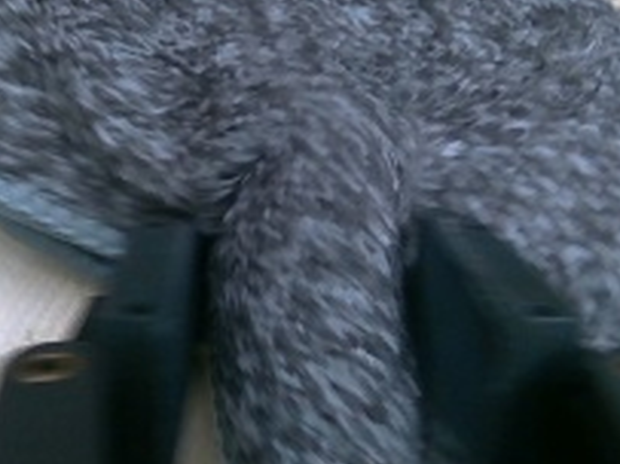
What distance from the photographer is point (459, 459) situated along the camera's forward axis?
0.256 ft

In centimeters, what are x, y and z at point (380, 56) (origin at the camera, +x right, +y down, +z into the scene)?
(1.1, -2.8, 10.8)

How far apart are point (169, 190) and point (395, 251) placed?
0.102ft

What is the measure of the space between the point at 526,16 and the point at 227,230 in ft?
0.228

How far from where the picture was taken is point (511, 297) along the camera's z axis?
7.6 cm

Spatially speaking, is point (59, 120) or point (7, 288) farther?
point (7, 288)

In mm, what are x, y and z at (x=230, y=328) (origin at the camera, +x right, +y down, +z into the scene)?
(-10, 12, 82)

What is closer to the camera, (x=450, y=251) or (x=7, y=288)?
(x=450, y=251)

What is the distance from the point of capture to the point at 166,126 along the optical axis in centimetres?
9.1

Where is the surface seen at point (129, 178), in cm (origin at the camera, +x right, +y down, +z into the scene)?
(-2.5, -0.7, 8.8)

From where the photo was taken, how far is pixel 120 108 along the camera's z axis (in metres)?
0.089

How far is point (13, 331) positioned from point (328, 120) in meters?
0.065

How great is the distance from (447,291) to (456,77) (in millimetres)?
42

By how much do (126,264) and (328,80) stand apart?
4.1 centimetres

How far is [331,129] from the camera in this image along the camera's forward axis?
0.301ft

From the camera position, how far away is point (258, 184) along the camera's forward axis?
0.088 metres

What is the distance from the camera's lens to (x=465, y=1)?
0.389 feet

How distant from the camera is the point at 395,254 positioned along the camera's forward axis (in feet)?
0.285

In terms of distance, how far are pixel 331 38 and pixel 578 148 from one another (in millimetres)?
42

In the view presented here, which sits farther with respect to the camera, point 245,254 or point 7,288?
point 7,288

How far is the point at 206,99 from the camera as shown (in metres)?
0.093
